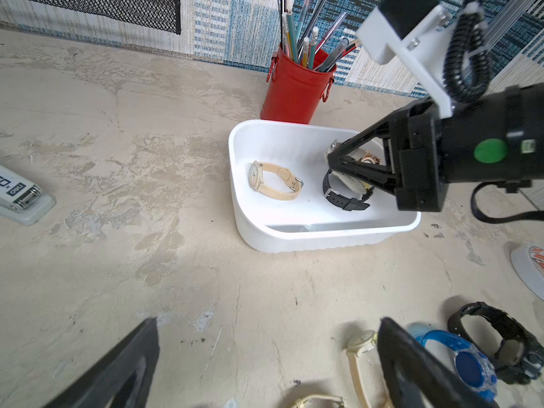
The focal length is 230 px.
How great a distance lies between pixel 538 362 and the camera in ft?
0.770

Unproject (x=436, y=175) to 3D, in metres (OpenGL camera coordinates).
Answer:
(0.115, 0.019, -0.161)

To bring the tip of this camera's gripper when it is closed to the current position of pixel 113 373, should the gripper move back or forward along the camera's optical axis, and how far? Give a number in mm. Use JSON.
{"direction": "back", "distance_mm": 31}

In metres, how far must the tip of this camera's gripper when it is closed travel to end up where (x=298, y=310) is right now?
0.160

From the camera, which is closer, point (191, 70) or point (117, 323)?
point (117, 323)

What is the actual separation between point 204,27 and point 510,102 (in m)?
0.506

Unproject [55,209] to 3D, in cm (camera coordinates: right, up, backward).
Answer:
(-21.9, -0.5, -22.8)

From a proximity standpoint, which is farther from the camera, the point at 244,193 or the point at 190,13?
the point at 190,13

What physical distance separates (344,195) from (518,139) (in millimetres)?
208

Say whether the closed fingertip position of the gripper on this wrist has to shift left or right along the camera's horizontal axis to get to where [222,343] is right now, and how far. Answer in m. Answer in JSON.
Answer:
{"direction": "left", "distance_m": 0.043}

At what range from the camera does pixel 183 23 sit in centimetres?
43.9

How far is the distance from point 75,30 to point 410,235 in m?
0.657

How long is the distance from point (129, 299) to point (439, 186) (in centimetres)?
26.9

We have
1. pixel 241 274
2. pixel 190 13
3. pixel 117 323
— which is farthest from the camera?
pixel 190 13

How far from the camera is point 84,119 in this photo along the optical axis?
0.299 m

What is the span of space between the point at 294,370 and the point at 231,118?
1.121 ft

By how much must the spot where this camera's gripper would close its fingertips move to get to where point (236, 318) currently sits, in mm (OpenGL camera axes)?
(-34, -55, -126)

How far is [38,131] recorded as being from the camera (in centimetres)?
27.0

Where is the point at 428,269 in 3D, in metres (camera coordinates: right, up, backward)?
(0.220, -0.086, -0.326)

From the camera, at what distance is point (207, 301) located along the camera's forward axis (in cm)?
22.3

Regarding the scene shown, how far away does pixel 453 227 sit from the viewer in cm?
39.5

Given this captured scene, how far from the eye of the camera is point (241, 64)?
0.523 meters

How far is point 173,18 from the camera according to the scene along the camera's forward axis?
1.061 feet

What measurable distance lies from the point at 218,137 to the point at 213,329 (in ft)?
0.825

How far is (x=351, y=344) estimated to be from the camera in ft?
0.755

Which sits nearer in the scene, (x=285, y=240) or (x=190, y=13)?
(x=285, y=240)

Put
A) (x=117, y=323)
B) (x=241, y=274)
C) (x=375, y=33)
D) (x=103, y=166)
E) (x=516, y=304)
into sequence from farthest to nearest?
(x=516, y=304)
(x=103, y=166)
(x=241, y=274)
(x=117, y=323)
(x=375, y=33)
